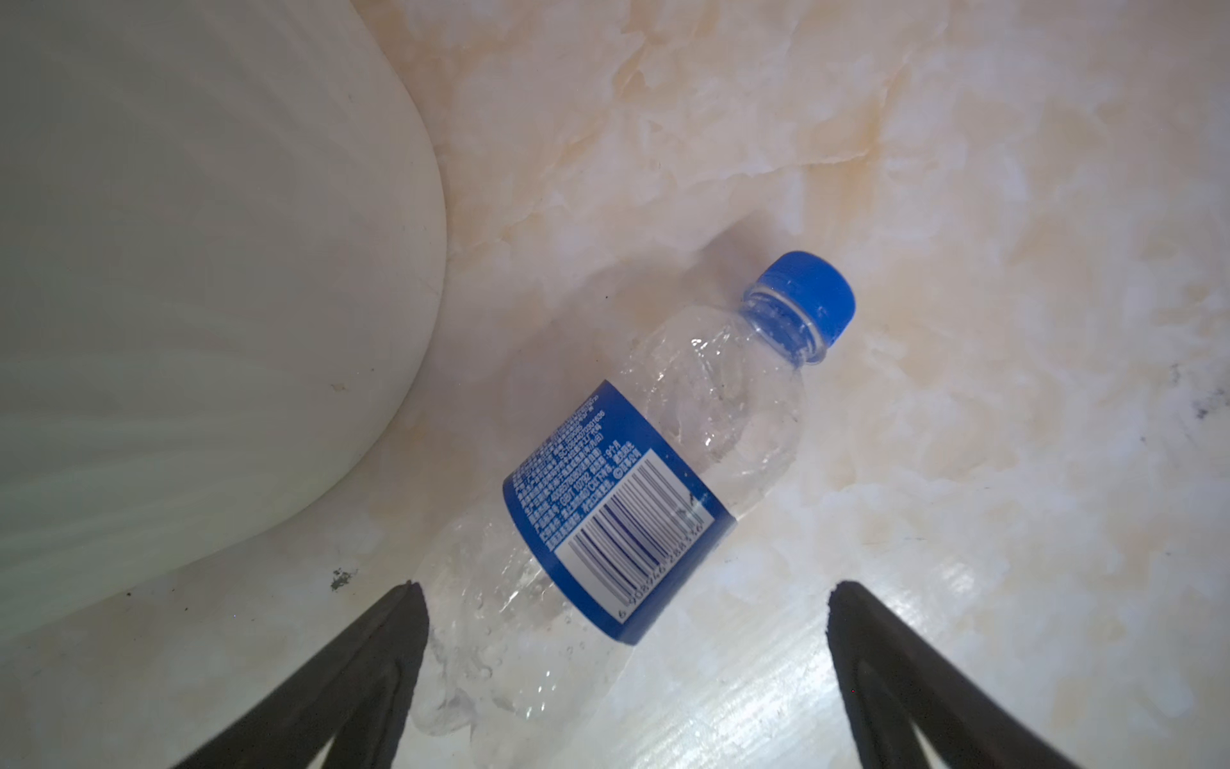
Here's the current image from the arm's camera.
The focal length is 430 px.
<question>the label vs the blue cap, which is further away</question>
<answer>The blue cap.</answer>
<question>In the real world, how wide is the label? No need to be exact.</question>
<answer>Around 5 cm.</answer>
